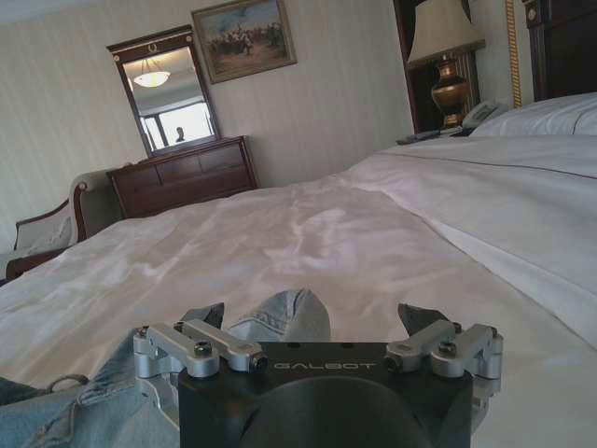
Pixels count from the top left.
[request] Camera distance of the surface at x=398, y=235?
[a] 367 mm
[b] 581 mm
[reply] b
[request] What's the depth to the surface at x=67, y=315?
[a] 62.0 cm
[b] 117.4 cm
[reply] a
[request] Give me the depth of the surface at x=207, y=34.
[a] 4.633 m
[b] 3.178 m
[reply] b
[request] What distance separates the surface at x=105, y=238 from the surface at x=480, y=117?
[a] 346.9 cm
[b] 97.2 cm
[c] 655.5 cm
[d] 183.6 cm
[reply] d
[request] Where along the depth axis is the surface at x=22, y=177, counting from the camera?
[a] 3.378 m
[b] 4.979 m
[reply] a
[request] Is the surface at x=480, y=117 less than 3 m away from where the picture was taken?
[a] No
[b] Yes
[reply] b
